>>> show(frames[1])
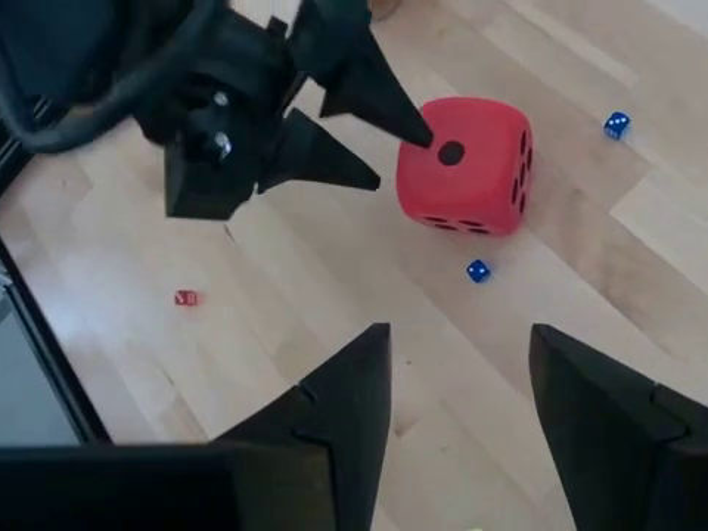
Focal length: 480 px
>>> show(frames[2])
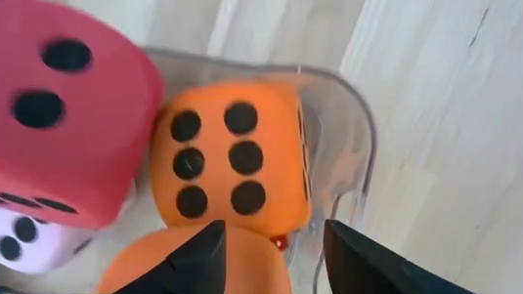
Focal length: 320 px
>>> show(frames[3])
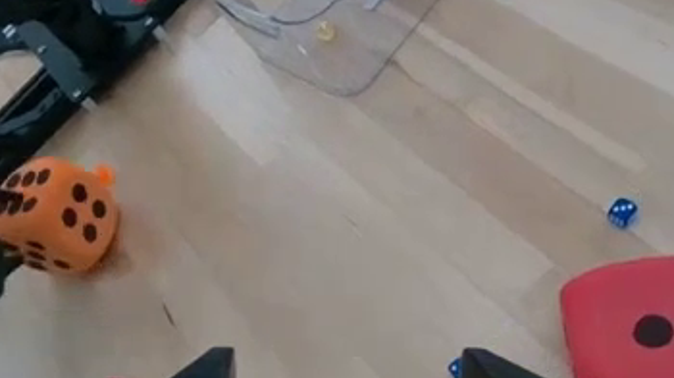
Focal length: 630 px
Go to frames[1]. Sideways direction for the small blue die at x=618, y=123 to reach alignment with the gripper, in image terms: left.
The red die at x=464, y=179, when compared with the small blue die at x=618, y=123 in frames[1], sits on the left.
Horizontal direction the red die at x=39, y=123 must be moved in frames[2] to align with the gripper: right.
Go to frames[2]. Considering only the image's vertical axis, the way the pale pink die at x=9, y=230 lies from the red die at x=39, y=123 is down.
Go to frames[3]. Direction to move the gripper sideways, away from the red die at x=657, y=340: left.
